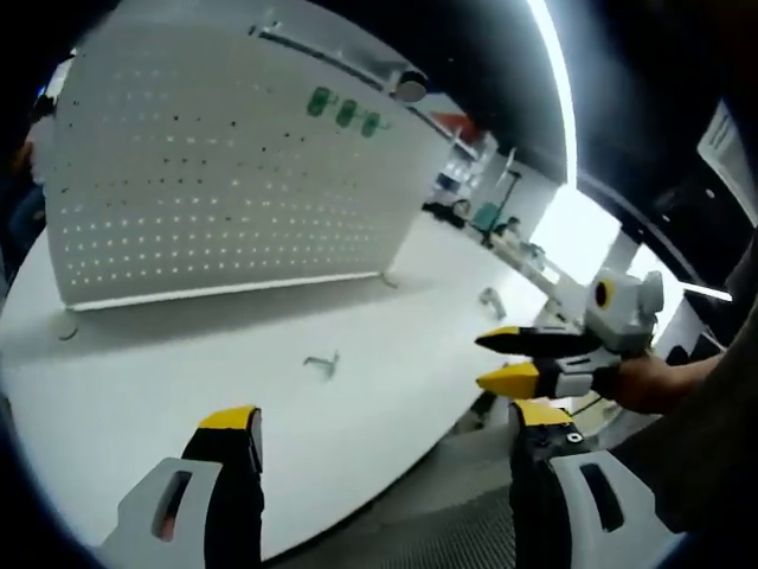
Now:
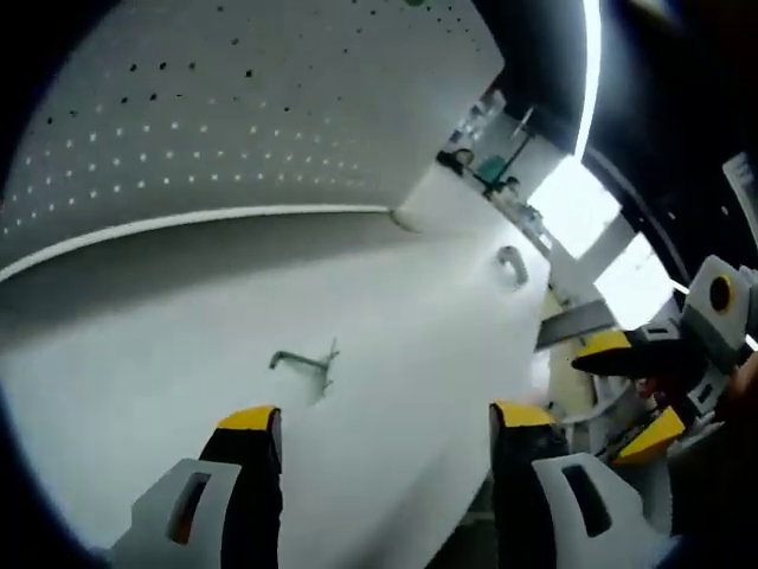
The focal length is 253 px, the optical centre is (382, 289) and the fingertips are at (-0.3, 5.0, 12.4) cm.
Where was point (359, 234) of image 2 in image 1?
[352, 294]
